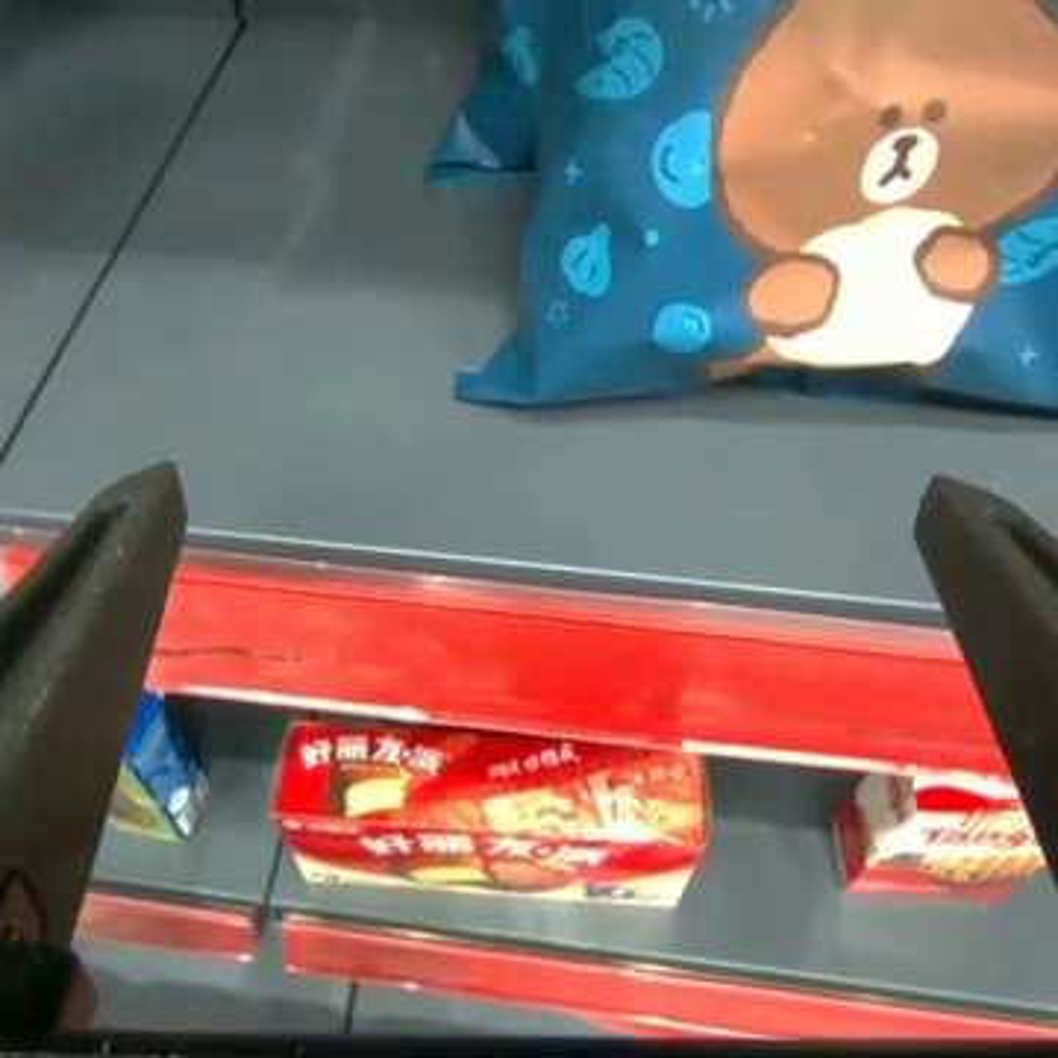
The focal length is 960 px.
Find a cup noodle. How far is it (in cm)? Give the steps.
Pixel: (418, 806)
Opposite edges: (277, 799), (708, 828)
Apparent span = sqrt((708 - 277)^2 + (828 - 799)^2) = 432 px
Actual span: about 23.7 cm
Depth = focal length * actual span / apparent span = 960 * 23.7 / 432 = 52.7 cm
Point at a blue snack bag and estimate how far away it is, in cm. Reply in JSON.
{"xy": [862, 180], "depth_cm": 22.2}
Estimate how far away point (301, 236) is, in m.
0.340
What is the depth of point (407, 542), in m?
0.261
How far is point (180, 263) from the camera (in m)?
0.333
